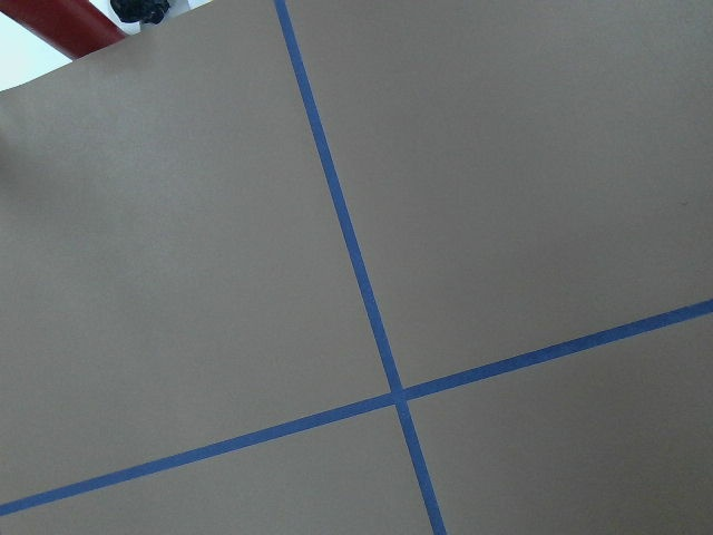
Q: Depth of the surface at 680,25 from the viewer?
A: 0.414 m
B: 0.896 m
A: A
Q: farther from camera: the surface at 64,307 or the surface at 614,132?
A: the surface at 64,307
B: the surface at 614,132
A: A
Q: Give me the range from the camera to the surface at 110,163.
A: 0.499 m
B: 1.051 m
A: A
Q: What's the z-distance of the surface at 64,430 from the camera?
A: 0.110 m
B: 0.295 m
C: 0.482 m
D: 0.180 m
A: C
Q: How far from the camera would you say the surface at 60,366 is?
A: 0.489 m
B: 0.246 m
A: A
Q: Now find how far the surface at 60,366 is from the surface at 64,430.
A: 0.106 m
B: 0.060 m
C: 0.034 m
A: B
